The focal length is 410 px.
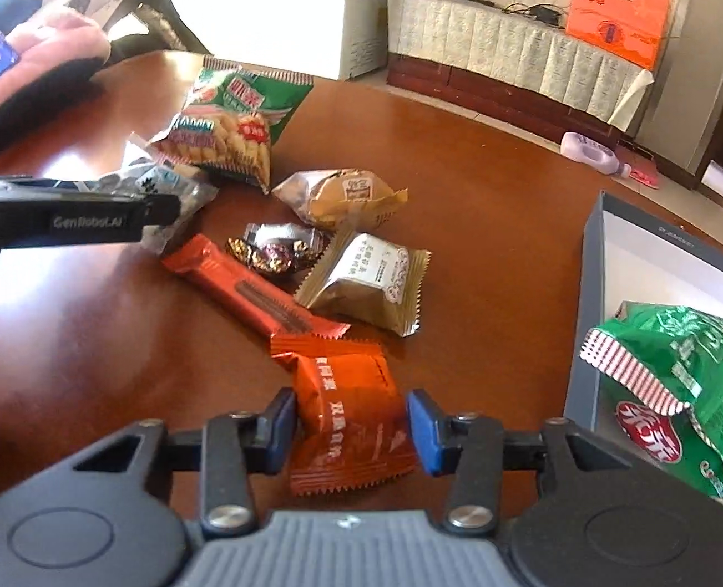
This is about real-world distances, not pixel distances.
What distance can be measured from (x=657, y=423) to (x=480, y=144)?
1.131ft

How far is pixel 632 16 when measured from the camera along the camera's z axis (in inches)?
41.91

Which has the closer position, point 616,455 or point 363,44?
point 616,455

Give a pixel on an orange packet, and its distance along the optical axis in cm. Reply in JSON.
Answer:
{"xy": [349, 428], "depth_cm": 11.7}

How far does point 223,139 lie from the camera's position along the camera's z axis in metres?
0.28

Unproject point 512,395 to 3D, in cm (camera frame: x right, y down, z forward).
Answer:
(7.9, 5.3, 20.1)

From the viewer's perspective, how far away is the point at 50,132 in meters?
0.39

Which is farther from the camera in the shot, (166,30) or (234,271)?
(166,30)

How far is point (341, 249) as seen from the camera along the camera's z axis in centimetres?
22.9

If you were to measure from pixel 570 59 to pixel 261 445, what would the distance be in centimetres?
186.2

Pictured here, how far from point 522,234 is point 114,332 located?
0.29 m

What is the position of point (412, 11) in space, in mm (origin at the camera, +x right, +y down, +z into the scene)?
(247, -1329, 1594)

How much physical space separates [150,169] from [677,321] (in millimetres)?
300

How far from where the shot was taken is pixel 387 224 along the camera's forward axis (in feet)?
0.96

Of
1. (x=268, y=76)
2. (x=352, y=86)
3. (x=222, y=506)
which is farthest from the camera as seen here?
(x=352, y=86)

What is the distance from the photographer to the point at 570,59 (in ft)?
4.44

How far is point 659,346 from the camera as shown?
0.13 m

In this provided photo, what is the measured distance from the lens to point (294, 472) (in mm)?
116
